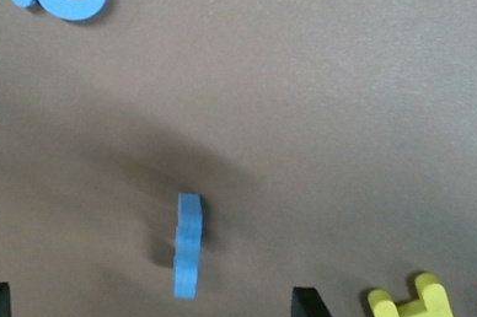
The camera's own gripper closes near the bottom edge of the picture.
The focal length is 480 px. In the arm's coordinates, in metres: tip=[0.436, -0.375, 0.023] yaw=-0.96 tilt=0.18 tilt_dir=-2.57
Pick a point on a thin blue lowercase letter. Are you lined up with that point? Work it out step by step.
Thin blue lowercase letter: pixel (189, 246)
Spot straight below the gripper: (157, 260)
Offset right in the image ≈ 0.013 m
Offset up in the image ≈ 0.019 m
Image right, in the arm's axes = (cos(yaw), sin(yaw)) = (cos(-0.96), sin(-0.96)) = (0.574, -0.819)
Image up, in the arm's axes = (-sin(yaw), cos(yaw)) = (0.819, 0.574)
Move = offset right * image right + offset up * image up = 0.013 * (0.574, -0.819) + 0.019 * (0.819, 0.574) = (0.023, 0.000) m
Goal = tip + move = (0.436, -0.375) + (0.023, 0.000) = (0.459, -0.375) m
Distance to move = sqrt(0.023^2 + 0.000^2) = 0.023 m
Lined up (within 0.02 m)? 0.023 >= 0.02, so no
